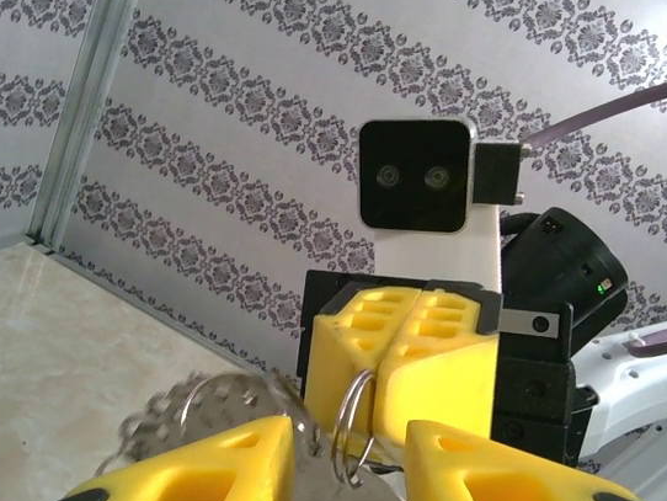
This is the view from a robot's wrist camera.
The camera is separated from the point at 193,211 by 76.9 centimeters.
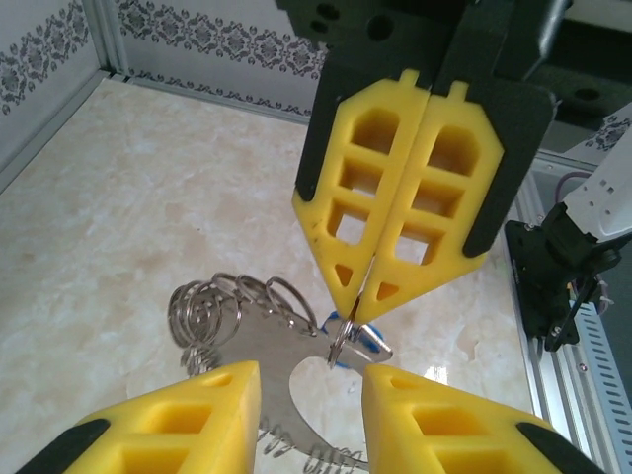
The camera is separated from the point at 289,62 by 70.3 centimeters.
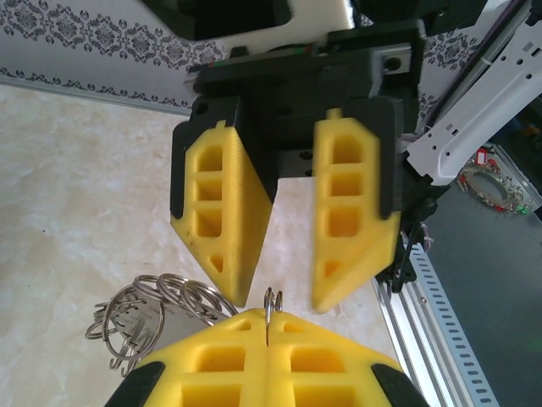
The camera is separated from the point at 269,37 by 12.6 centimeters.
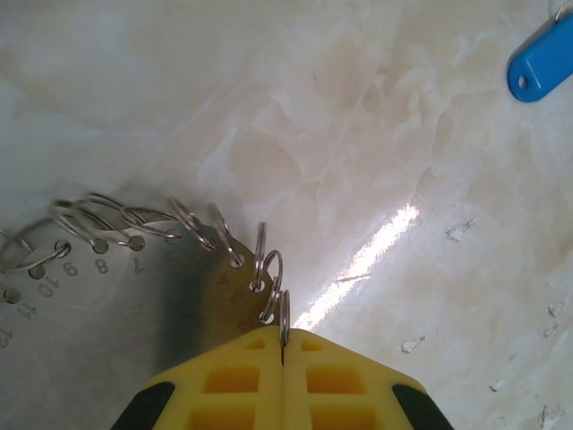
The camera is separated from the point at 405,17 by 13.3 centimeters.
